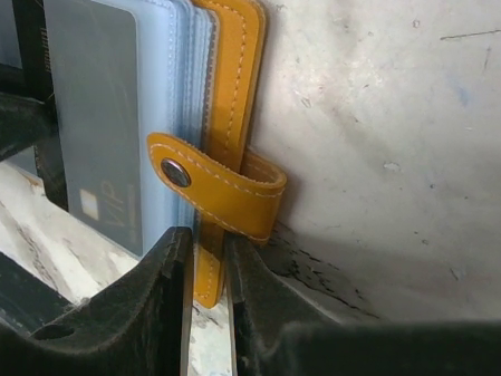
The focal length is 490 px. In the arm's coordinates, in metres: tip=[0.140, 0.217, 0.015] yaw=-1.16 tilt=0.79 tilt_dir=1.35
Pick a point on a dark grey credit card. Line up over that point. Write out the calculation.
Dark grey credit card: at (89, 28)
Where the gripper would land: (209, 238)
Gap right in the picture ≈ -0.036 m
Gap up in the picture ≈ 0.060 m
Picture right, in the arm's axes = (cos(yaw), sin(yaw)) = (cos(-1.16), sin(-1.16)) = (0.399, -0.917)
Picture up, in the arm's axes = (-sin(yaw), cos(yaw)) = (0.917, 0.399)
Move = gap right · picture right + gap up · picture up = -0.036 · (0.399, -0.917) + 0.060 · (0.917, 0.399) = (0.041, 0.057) m
Target = tip + move = (0.140, 0.217) + (0.041, 0.057) = (0.181, 0.274) m
Length of the move = √(0.041² + 0.057²) = 0.070 m
Lined up before moving (within 0.02 m)? 0.070 ≥ 0.02, so no
